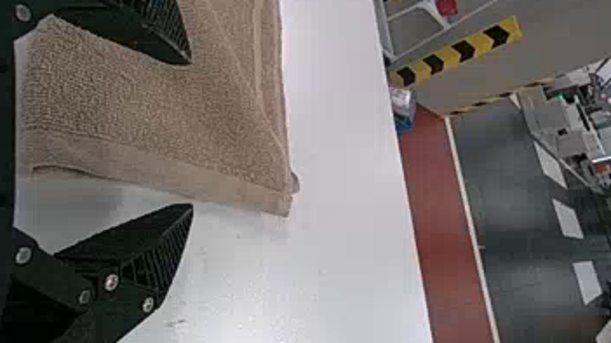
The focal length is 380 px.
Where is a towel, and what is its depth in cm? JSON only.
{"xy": [134, 121], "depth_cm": 19.8}
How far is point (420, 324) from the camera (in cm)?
36.3
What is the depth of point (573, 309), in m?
4.609
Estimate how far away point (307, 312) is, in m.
0.262
